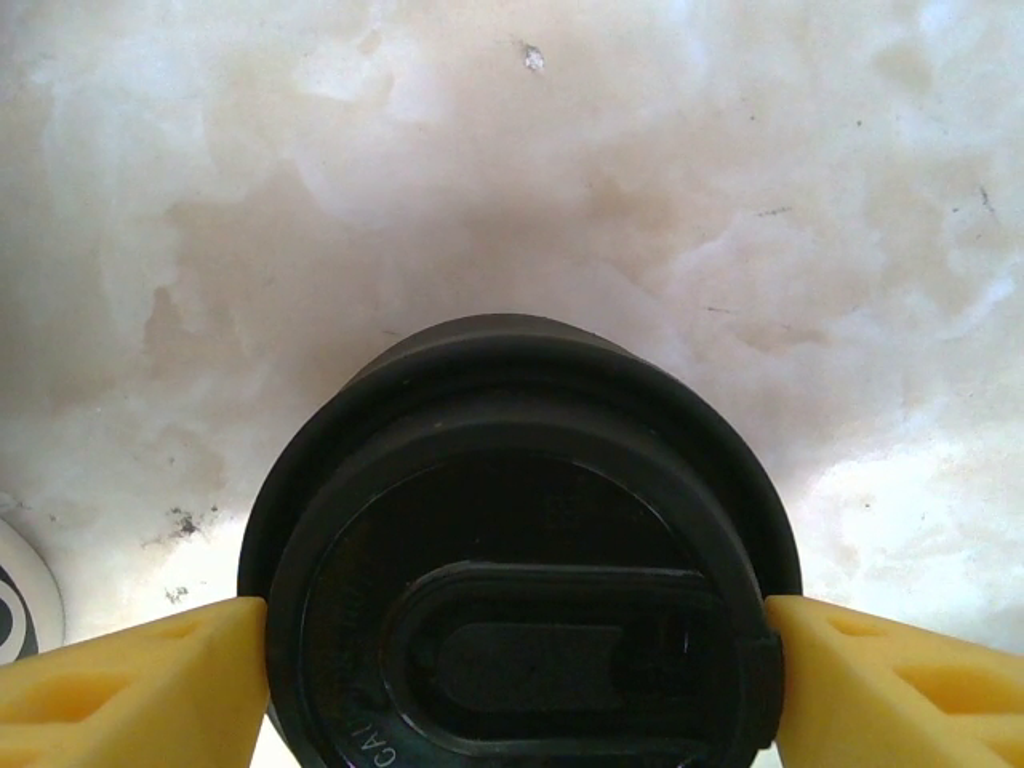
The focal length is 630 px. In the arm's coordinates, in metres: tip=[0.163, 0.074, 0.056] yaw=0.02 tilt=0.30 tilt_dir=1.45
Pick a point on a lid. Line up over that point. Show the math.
Lid: pixel (512, 512)
Where the gripper would land: (516, 628)
Offset right in the picture ≈ -0.001 m
Offset up in the picture ≈ 0.021 m
Picture right, in the arm's axes = (cos(yaw), sin(yaw)) = (cos(0.02), sin(0.02)) = (1.000, 0.020)
Picture up, in the arm's axes = (-sin(yaw), cos(yaw)) = (-0.020, 1.000)
Move = offset right × picture right + offset up × picture up = -0.001 × (1.000, 0.020) + 0.021 × (-0.020, 1.000) = (-0.001, 0.021) m
Target = tip + move = (0.163, 0.074) + (-0.001, 0.021) = (0.162, 0.095) m
Length of the move = √((-0.001)² + 0.021²) = 0.021 m
Lined up before the move (within 0.02 m)? 0.021 ≥ 0.02, so no
